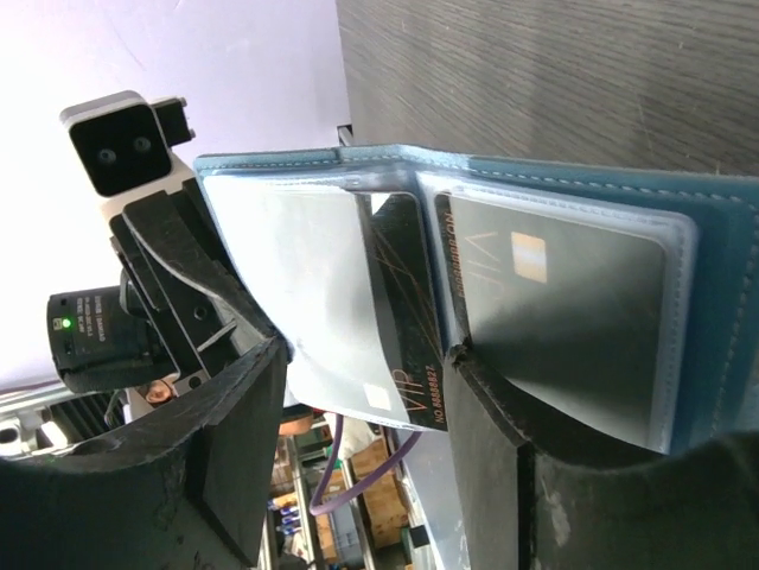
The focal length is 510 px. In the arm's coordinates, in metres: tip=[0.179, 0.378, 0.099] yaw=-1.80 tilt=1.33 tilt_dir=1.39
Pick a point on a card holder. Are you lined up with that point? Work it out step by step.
Card holder: pixel (740, 210)
Spot straight below the gripper: (631, 295)
Offset right in the image ~ 0.033 m
Offset up in the image ~ 0.075 m
Image right, in the arm's axes = (cos(yaw), sin(yaw)) = (cos(-1.80), sin(-1.80)) = (-0.227, -0.974)
Image up, in the arm's axes = (-sin(yaw), cos(yaw)) = (0.974, -0.227)
Move = offset right * image right + offset up * image up = 0.033 * (-0.227, -0.974) + 0.075 * (0.974, -0.227) = (0.066, -0.049) m
New position = tip + move = (0.179, 0.378) + (0.066, -0.049) = (0.245, 0.329) m
Distance to move = sqrt(0.066**2 + (-0.049)**2) = 0.082 m
Lined up (within 0.02 m)? 0.082 >= 0.02, so no
